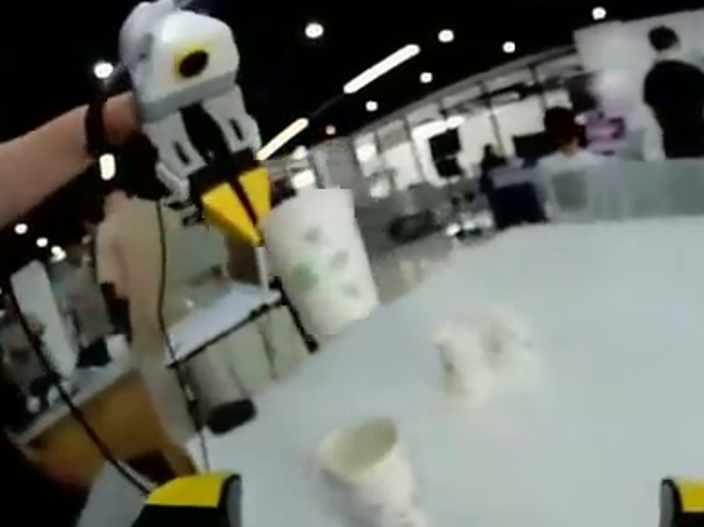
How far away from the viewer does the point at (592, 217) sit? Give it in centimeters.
around 107.1 cm
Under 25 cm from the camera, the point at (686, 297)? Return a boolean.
false
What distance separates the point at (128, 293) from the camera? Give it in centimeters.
around 132.6 cm
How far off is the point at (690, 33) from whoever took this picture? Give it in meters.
around 2.665 m
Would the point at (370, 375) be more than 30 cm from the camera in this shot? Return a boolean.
true
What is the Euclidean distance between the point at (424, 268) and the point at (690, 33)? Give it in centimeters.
around 453.4 cm
